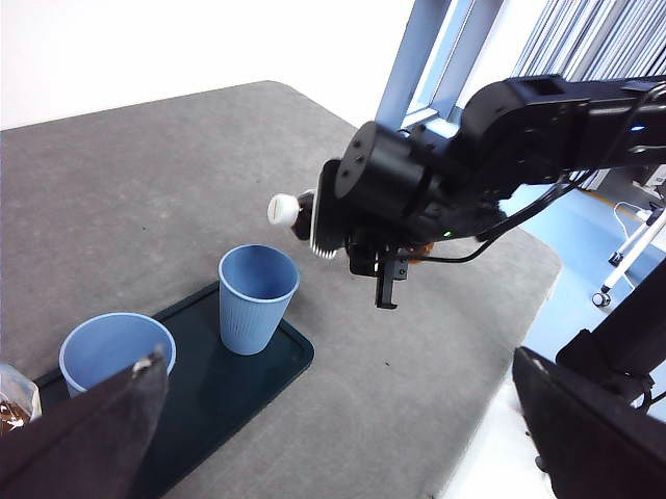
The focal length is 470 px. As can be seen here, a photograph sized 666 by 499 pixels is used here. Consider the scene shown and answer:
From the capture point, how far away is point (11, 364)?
0.46m

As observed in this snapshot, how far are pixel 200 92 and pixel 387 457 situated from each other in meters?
0.84

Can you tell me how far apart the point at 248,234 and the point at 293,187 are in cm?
17.2

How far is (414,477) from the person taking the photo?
0.50 m

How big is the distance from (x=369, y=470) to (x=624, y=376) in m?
0.30

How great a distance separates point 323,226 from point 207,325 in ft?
0.77

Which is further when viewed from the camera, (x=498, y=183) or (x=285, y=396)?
(x=285, y=396)

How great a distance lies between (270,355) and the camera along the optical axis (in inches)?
21.91

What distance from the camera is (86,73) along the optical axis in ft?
2.54

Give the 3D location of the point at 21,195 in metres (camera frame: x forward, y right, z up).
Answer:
(0.630, -0.424, 0.072)

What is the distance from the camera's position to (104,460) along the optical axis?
0.313ft

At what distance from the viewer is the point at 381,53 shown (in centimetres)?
161.1

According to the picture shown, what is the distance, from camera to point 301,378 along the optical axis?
1.796ft

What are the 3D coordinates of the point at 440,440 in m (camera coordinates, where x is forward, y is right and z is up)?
(0.542, 0.114, -0.217)

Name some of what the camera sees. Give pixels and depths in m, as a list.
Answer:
- white cap (282, 210): 0.444 m

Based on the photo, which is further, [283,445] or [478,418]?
[478,418]

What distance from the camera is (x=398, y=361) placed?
614mm

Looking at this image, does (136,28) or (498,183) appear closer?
(498,183)
